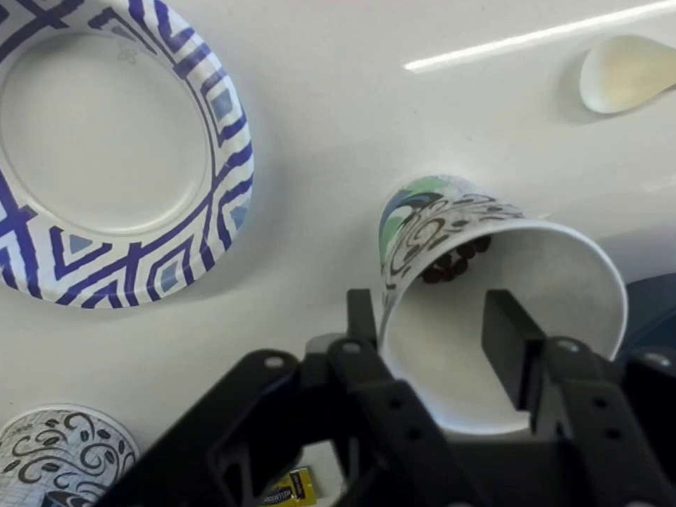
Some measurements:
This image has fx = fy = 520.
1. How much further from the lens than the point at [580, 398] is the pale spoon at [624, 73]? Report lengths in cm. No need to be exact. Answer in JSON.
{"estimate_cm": 15}
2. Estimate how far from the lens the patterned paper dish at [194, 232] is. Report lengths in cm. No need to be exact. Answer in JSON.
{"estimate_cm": 25}
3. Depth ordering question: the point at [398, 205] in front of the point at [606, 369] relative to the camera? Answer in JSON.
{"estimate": false}
